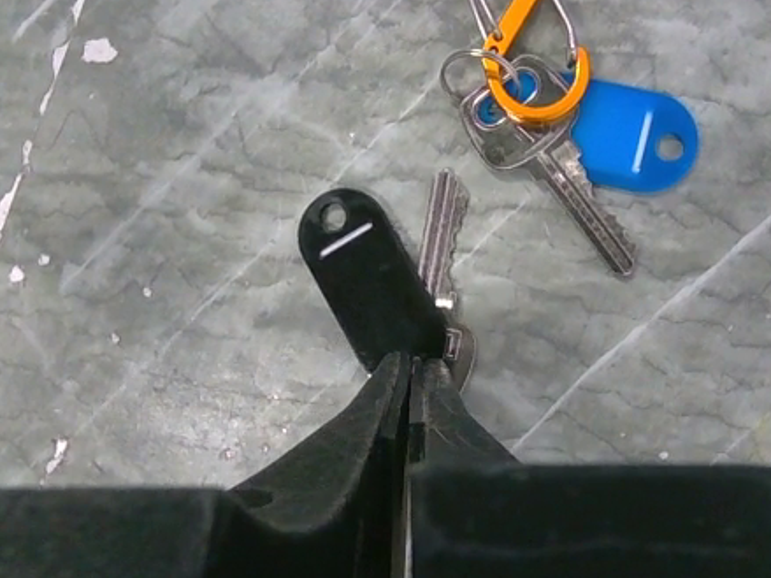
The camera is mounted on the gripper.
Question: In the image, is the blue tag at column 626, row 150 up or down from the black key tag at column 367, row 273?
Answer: up

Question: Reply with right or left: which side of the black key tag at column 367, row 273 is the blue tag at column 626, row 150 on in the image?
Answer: right

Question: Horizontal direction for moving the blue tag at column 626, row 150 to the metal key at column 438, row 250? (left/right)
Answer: left

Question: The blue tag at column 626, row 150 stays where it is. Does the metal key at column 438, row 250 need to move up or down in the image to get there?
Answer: up

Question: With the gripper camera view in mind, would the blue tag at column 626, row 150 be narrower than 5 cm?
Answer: yes

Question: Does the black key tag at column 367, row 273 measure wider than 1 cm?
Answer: yes

